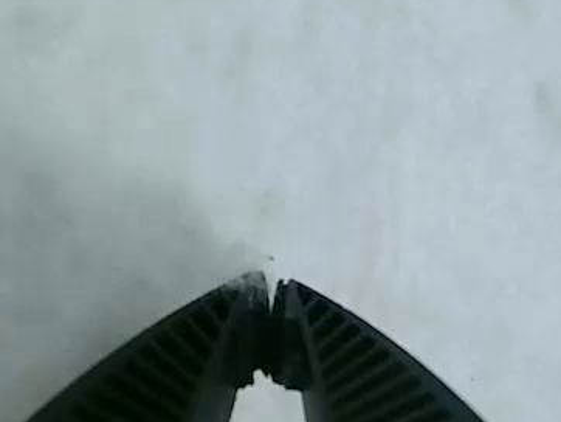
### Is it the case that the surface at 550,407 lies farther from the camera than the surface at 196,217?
Yes

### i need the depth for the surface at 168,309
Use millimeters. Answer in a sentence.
I'd say 137 mm.

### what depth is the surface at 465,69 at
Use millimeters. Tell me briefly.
154 mm.

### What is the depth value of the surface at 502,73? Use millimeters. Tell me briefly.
Maybe 157 mm.

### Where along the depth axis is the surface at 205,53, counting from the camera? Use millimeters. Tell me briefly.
Depth: 137 mm.

